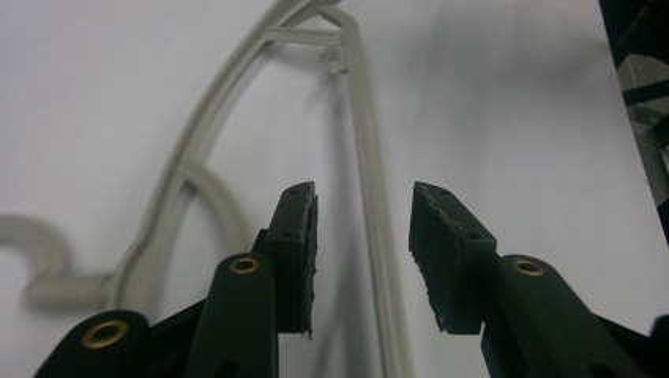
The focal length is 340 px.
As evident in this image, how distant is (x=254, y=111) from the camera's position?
199 millimetres

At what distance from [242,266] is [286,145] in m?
0.123

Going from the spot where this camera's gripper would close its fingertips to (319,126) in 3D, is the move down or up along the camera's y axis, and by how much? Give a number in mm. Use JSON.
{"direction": "up", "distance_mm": 44}

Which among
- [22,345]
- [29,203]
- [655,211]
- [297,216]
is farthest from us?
[655,211]

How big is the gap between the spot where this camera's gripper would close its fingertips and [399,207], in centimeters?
6.8

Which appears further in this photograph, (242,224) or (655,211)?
(655,211)

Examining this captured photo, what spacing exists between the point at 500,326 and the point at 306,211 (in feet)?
0.167

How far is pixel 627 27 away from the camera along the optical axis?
271 millimetres

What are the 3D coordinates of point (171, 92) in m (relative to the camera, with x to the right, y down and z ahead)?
(-0.096, -0.057, 0.199)

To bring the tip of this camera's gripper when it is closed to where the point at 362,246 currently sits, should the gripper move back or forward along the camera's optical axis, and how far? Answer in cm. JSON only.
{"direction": "forward", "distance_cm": 4.9}

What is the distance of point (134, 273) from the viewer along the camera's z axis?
0.470 feet

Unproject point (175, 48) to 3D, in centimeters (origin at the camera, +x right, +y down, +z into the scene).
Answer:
(-10.2, -9.1, 21.8)

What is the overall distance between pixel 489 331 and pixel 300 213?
5.0cm

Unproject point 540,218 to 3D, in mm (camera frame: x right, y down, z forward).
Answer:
(110, 15, 182)

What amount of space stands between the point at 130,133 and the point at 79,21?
0.106 meters

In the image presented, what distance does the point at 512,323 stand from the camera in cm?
6.1

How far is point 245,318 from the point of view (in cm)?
5.7

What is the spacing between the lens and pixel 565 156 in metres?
0.208

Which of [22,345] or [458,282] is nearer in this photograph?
[458,282]

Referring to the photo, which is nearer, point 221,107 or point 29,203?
point 29,203

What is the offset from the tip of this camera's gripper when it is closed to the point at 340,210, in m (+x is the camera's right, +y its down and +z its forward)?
(-0.007, 0.003, 0.058)

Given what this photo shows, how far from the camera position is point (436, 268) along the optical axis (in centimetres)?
8.6

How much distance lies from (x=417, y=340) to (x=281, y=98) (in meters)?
0.150

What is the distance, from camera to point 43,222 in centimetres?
15.1

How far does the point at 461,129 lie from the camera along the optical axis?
0.685ft

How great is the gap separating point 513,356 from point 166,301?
0.420 feet

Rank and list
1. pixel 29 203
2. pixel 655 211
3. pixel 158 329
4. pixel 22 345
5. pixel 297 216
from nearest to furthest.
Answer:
pixel 158 329 < pixel 297 216 < pixel 22 345 < pixel 29 203 < pixel 655 211
